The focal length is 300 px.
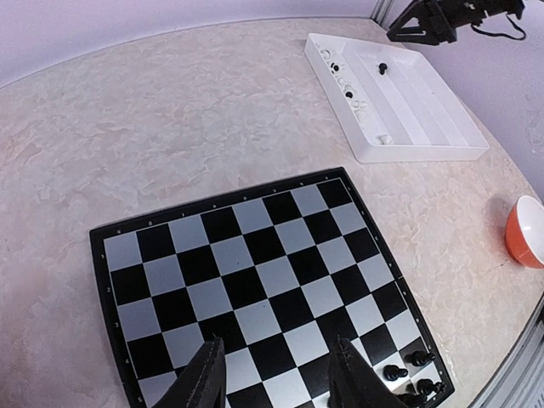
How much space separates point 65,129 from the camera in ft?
1.038

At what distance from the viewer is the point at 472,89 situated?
0.565m

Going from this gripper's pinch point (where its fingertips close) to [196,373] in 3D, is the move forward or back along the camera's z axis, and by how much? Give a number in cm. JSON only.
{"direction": "back", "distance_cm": 2.2}

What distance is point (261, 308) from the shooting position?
0.244 meters

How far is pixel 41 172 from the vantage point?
0.282 metres

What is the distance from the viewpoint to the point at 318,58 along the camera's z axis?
0.444 m

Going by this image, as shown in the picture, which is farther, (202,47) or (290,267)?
(202,47)

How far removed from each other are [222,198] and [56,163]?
213 mm

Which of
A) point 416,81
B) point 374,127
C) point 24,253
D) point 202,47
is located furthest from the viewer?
point 416,81

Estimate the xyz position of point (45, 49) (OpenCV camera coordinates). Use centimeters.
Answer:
(-39.4, -26.8, 36.6)

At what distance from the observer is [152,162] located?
316 millimetres

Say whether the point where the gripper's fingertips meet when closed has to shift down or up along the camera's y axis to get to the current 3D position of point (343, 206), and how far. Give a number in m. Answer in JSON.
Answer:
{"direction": "up", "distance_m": 0.048}

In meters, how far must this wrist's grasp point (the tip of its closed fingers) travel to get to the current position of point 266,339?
0.150

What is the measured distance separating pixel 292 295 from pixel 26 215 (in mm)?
296

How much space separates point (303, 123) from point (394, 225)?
17.6cm

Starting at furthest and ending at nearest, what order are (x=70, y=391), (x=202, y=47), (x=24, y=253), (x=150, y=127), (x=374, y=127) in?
(x=202, y=47) → (x=374, y=127) → (x=150, y=127) → (x=24, y=253) → (x=70, y=391)

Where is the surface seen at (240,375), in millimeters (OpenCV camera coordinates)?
(-26, 136, 213)

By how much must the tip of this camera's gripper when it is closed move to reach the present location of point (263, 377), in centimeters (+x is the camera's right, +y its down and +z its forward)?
(-0.9, 8.9, 12.1)

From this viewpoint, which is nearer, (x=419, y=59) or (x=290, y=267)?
(x=290, y=267)

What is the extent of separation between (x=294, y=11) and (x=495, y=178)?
0.548 metres

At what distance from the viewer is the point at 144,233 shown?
0.845 ft

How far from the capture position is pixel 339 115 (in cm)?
40.2

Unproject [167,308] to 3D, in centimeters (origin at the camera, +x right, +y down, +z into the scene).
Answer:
(-8.7, 8.6, 22.9)

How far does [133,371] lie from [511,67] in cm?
80.3

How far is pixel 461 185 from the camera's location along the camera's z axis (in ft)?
1.302

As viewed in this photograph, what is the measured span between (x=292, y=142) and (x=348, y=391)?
325mm

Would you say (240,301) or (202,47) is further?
(202,47)
